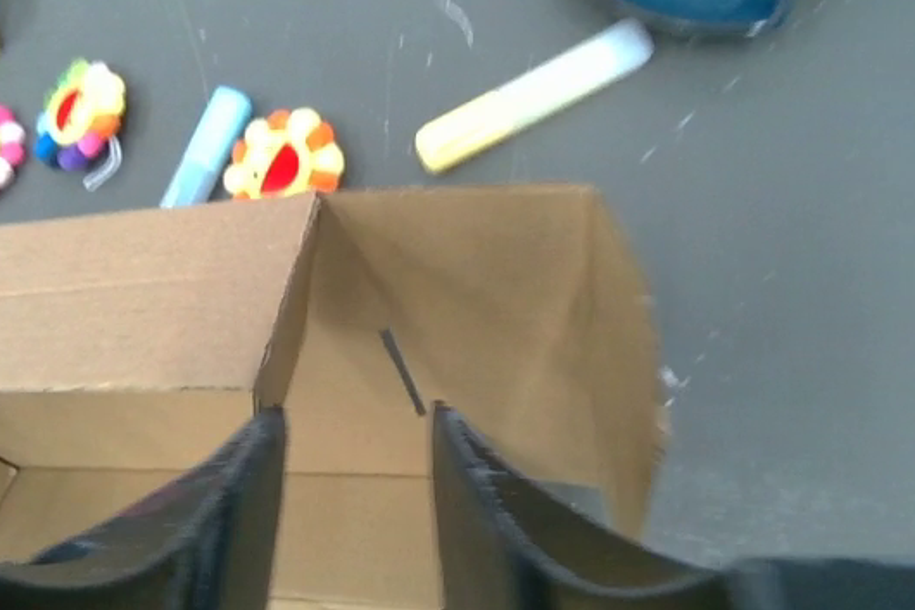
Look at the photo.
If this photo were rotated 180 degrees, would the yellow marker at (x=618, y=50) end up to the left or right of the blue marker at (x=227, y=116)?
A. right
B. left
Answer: B
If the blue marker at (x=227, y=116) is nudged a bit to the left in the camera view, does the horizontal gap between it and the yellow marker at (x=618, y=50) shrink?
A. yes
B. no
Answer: B
